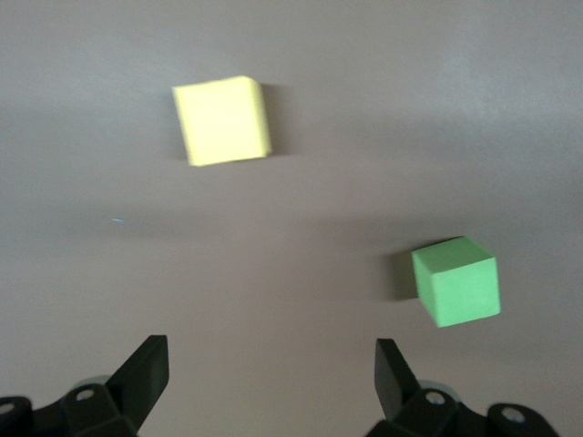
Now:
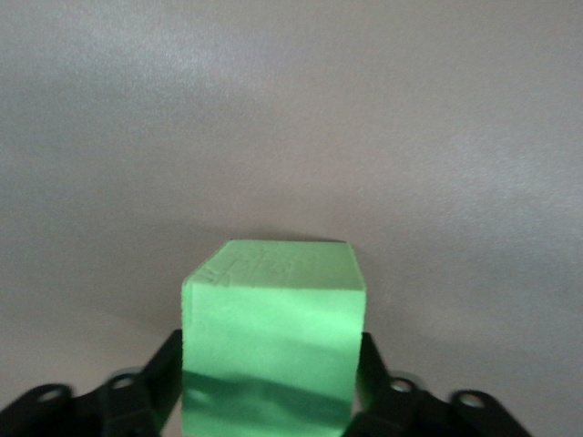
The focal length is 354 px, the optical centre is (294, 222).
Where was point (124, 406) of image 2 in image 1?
on the gripper
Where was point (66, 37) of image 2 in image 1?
[323, 193]
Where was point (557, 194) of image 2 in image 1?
[547, 190]
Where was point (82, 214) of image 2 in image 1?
[343, 262]
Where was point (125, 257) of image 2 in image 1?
[366, 274]
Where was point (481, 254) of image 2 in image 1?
[521, 224]
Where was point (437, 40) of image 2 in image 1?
[481, 147]
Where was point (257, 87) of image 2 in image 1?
[410, 188]
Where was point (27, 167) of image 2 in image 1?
[315, 251]
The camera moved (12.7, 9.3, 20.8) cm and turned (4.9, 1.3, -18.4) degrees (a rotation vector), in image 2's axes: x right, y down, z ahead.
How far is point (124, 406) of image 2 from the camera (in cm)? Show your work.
In image 1: it moves with the camera, so can't triangulate
Depth by eye ≈ 9.4 cm
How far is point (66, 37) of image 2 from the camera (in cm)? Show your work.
In image 1: (323, 193)
Lens distortion: small
Without the rotation = (323, 193) rotated by (-4.9, -1.3, 18.4) degrees = (318, 232)
Disparity in x = 318 - 66 = 252 px
Pixels from centre = 318 - 294 = 24 px
Depth = (focal length * move right - pixels from centre * move ahead) / disparity = (354 * 12.7 - 24 * 20.8) / 252 = (4495.8 - 499.2) / 252 = 3996.6 / 252 = 15.9 cm
